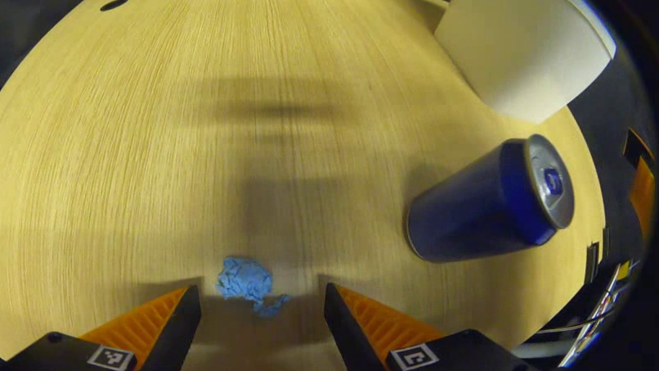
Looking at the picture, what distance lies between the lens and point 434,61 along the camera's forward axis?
1.081 ft

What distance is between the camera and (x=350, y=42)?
10.56 inches

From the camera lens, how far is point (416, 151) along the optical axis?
0.776 ft

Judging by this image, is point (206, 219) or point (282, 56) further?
point (282, 56)

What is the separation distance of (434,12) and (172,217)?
64.1 cm

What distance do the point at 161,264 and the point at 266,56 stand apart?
23.2cm

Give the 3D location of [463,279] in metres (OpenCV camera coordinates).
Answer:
(0.138, 0.100, 0.217)

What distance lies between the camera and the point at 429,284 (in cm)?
19.7

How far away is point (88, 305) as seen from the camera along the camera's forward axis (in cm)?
11.1

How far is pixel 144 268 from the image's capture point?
0.449ft

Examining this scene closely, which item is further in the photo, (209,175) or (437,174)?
(437,174)

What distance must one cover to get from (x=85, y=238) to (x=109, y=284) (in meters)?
0.044

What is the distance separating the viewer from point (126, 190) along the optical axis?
0.489 feet

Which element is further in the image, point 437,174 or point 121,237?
point 437,174

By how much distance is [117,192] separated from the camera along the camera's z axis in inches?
5.76

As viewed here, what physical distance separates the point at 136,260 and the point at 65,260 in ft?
0.227

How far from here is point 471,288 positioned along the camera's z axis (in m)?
0.220

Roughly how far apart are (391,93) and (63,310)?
37.7cm

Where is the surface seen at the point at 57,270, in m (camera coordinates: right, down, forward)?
(-0.201, 0.081, 0.107)

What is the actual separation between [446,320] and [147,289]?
250 millimetres

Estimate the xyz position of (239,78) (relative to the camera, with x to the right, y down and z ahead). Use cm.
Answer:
(-7.6, -11.1, 20.8)
